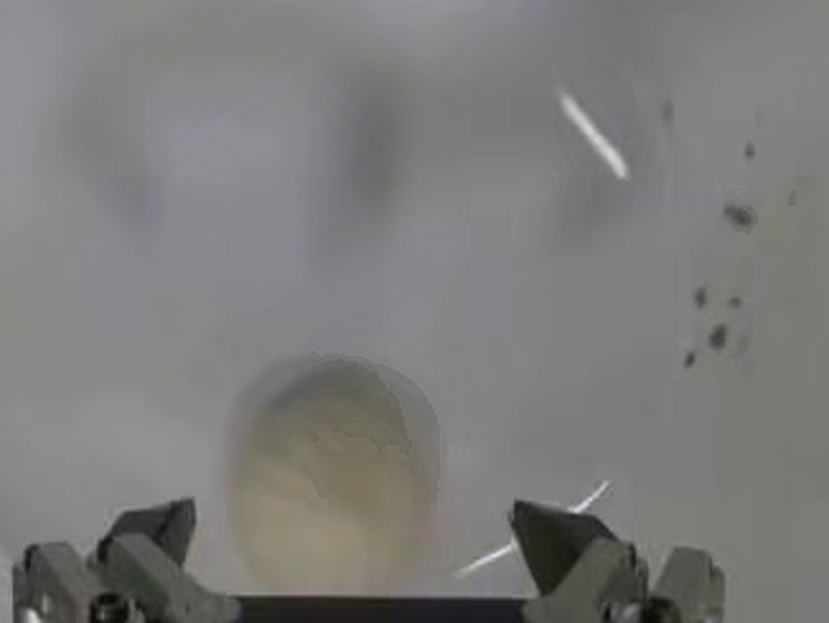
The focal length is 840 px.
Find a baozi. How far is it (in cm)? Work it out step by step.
Pixel: (334, 469)
Edges: (232, 474), (436, 474)
Span in pixels = 436 - 232 = 204 px
True span ~ 8.5 cm
Distance from the camera = focal length * true span / span in pixels = 840 * 8.5 / 204 = 35.0 cm
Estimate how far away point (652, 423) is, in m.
0.358
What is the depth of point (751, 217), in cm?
38.1
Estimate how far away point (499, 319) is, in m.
0.356
